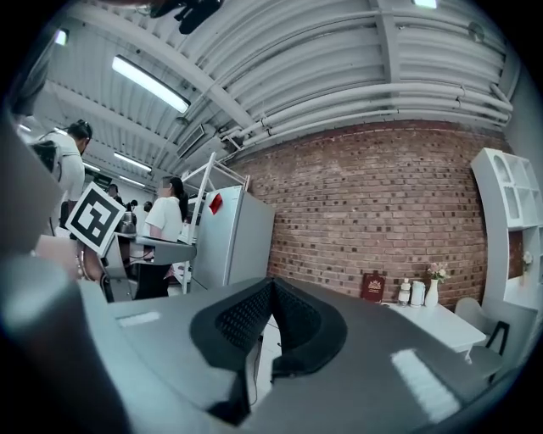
How much farther from the viewer is the spot at pixel (177, 126) than the red book at (372, 287), in feet? Answer in a sentence.
Answer:
The range offset of the spot at pixel (177, 126) beyond the red book at (372, 287) is 3.6 feet.
Work out how far the spot at pixel (186, 182) is from the camera's viewpoint. Report lengths in feet. Answer in a sentence.
Answer:
Along the camera's viewing axis, the spot at pixel (186, 182) is 6.0 feet out.
Which of the spot at pixel (302, 288) or the spot at pixel (188, 236) is the shorter distance from the camera? Answer in a sentence.
Answer:
Between the spot at pixel (302, 288) and the spot at pixel (188, 236), the one more in the foreground is the spot at pixel (302, 288).
What's the distance to the spot at pixel (377, 118) from the camera position, in feet? Answer in a sentence.
Answer:
From the viewpoint of this photo, the spot at pixel (377, 118) is 3.3 feet away.
Please tell me the depth of the spot at pixel (245, 136) as seen from the camera. Report lengths in feet. Answer in a sentence.
Answer:
The z-distance from the camera to the spot at pixel (245, 136) is 5.6 feet.
Next, the distance between the red book at (372, 287) and the spot at pixel (302, 288). Report lengths in feet. Answer in a sentence.
Answer:
The estimated distance from the spot at pixel (302, 288) to the red book at (372, 287) is 3.5 feet.
Distance from the spot at pixel (188, 236) to the spot at pixel (377, 118), in feet? Answer in a sentence.
Answer:
As the crow flies, the spot at pixel (377, 118) to the spot at pixel (188, 236) is 7.7 feet.
